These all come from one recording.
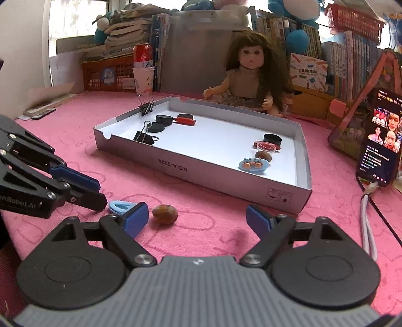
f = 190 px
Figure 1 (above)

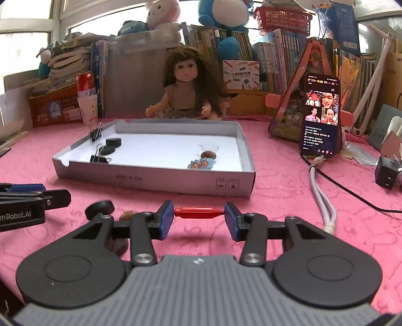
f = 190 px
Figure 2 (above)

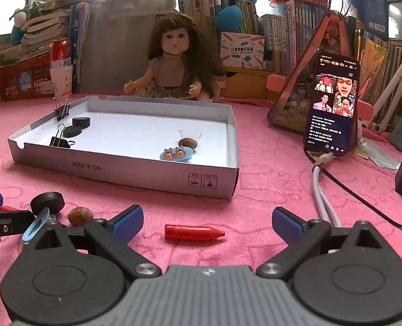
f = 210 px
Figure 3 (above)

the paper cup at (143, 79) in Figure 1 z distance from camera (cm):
55.5
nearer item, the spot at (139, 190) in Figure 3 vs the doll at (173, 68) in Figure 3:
spot at (139, 190) in Figure 3
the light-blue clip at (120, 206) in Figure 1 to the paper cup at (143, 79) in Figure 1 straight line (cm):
50.9
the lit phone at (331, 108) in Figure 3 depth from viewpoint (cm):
28.8
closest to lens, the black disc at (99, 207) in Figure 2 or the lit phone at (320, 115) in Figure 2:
black disc
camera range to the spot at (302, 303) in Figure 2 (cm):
3.3
